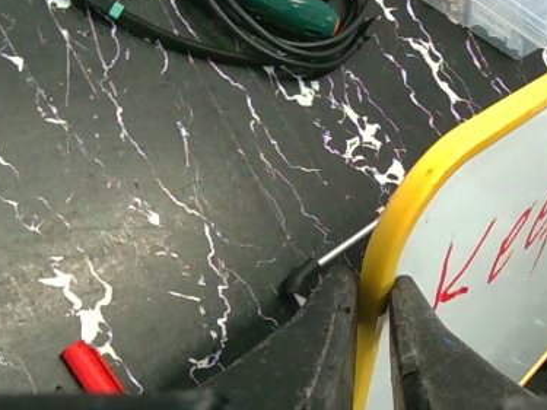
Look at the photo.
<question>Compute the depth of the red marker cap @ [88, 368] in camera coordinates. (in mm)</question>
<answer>approximately 309 millimetres</answer>
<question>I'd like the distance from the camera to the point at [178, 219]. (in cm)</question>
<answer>approximately 35.9 centimetres</answer>
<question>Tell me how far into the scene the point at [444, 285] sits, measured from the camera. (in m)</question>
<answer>approximately 0.166 metres</answer>
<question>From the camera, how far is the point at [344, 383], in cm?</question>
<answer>approximately 11.2 centimetres</answer>
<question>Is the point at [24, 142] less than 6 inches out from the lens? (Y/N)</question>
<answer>N</answer>
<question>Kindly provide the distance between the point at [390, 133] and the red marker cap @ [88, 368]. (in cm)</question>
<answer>approximately 25.2 centimetres</answer>
